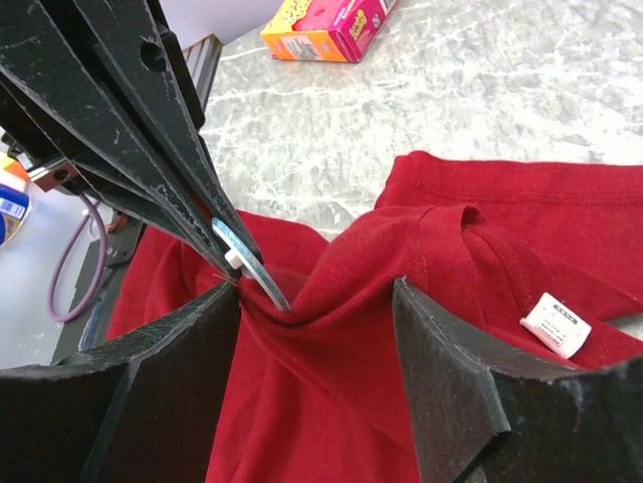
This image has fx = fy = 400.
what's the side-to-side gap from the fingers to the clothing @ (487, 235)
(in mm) 78 to the right
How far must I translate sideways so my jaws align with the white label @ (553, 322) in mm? 109 to the right
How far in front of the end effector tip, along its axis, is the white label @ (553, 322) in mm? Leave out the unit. 6
